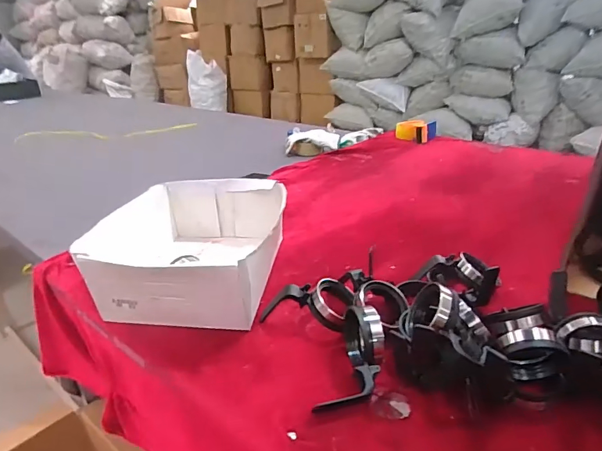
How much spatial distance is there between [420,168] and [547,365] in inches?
32.41

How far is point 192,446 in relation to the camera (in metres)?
0.504

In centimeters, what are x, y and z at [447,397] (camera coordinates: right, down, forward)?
(15.6, 18.3, 44.6)

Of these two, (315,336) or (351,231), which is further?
(351,231)

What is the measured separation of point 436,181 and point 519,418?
764 mm

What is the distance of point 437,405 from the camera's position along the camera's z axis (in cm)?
44.4

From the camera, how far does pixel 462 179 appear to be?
1.080 m

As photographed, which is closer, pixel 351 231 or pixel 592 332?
pixel 592 332

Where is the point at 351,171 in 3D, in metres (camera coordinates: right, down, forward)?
(0.145, -0.156, 1.203)

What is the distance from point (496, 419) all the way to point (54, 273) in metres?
0.675

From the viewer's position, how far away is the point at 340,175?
117.7cm

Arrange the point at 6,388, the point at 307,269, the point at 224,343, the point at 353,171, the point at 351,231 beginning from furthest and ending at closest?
the point at 6,388, the point at 353,171, the point at 351,231, the point at 307,269, the point at 224,343

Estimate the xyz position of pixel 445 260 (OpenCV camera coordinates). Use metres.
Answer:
(0.219, 0.052, 0.631)

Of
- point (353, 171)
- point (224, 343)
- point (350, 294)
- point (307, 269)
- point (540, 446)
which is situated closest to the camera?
point (540, 446)

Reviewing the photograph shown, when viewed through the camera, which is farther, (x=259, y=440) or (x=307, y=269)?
(x=307, y=269)

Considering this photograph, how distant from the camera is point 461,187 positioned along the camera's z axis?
103.3 cm

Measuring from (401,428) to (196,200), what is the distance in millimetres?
530

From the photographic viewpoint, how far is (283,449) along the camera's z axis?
41.6cm

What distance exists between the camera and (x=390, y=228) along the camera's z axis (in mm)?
852

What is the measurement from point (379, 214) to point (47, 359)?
69.7 centimetres

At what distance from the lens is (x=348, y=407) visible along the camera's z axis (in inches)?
17.42

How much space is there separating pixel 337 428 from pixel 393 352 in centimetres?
10.6

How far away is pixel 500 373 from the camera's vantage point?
45.2cm
